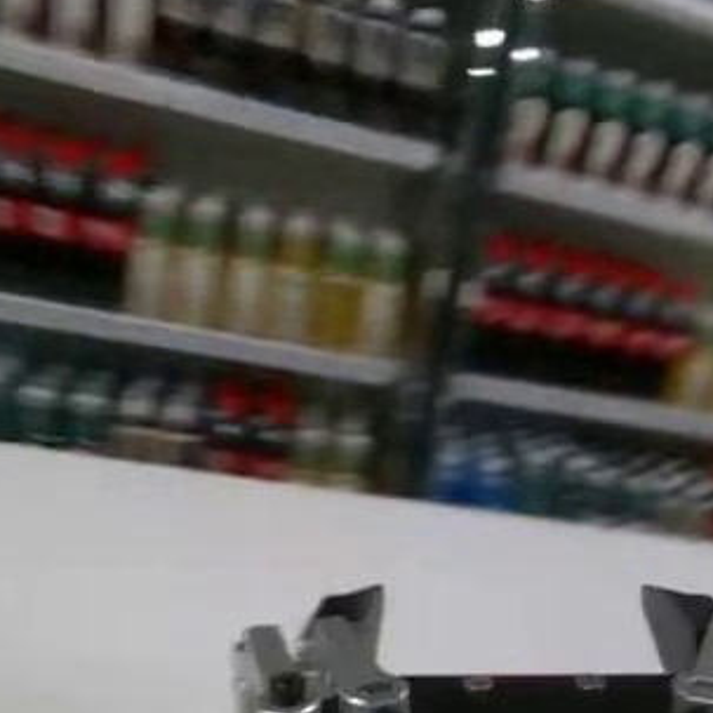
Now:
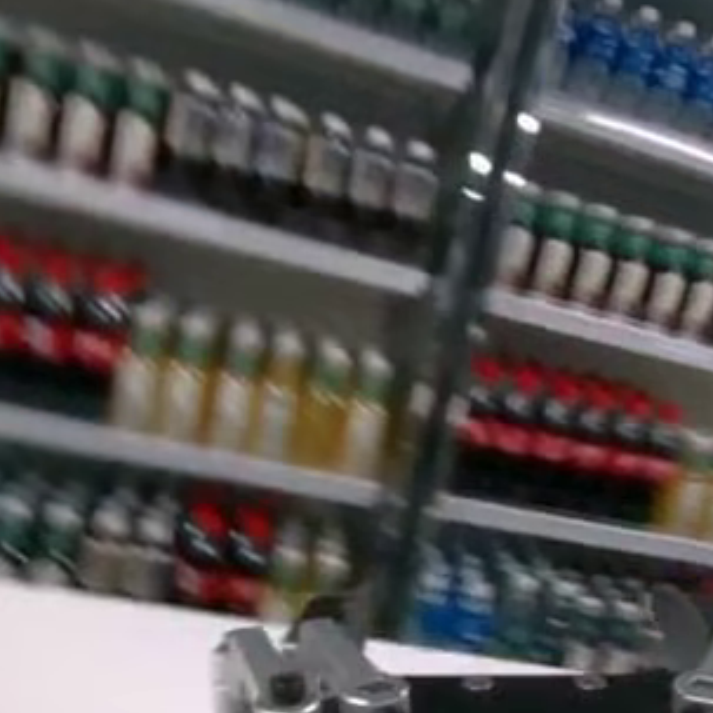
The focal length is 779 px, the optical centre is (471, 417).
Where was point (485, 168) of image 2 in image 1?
[499, 39]
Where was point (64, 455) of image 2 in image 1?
[85, 342]
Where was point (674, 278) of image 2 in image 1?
[690, 150]
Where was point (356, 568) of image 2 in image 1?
[376, 446]
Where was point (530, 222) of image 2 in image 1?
[544, 92]
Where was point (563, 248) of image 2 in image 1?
[577, 120]
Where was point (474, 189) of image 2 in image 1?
[487, 64]
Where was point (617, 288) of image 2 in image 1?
[632, 160]
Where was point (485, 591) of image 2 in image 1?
[502, 466]
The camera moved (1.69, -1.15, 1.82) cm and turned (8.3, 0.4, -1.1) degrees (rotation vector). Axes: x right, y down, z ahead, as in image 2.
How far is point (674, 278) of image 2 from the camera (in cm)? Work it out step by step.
Same point in image 1: (690, 150)
Lens distortion: small
With the camera's turn undone = (690, 150) rotated by (-8.3, -0.4, 1.1) degrees = (680, 275)
Disparity in x = 680 − 674 = 6 px, too small to triangulate
Depth ≈ 139.7 cm
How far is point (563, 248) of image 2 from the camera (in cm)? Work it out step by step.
Same point in image 1: (577, 120)
Lens distortion: small
With the camera's turn undone = (577, 120) rotated by (-8.3, -0.4, 1.1) degrees = (571, 245)
Disparity in x = 571 − 563 = 8 px, too small to triangulate
Depth ≈ 134.2 cm
